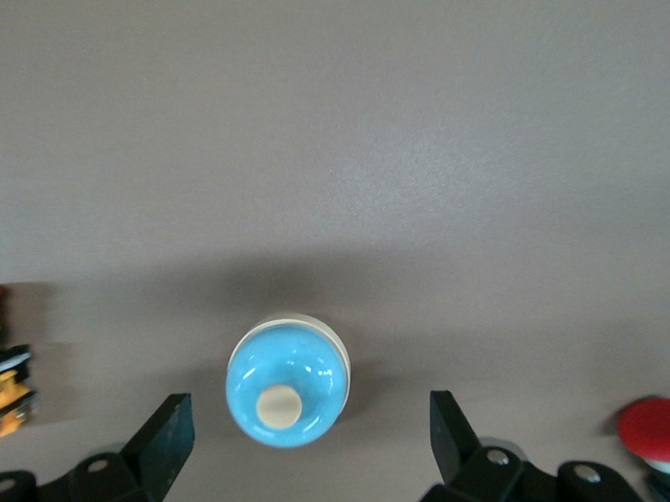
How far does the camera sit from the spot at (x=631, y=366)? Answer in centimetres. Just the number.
21.4

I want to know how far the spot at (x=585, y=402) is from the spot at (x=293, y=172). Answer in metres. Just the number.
0.199

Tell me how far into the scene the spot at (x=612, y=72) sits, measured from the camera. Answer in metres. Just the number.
0.204

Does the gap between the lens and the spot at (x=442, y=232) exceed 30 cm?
No

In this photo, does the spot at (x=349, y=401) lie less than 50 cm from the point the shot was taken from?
Yes

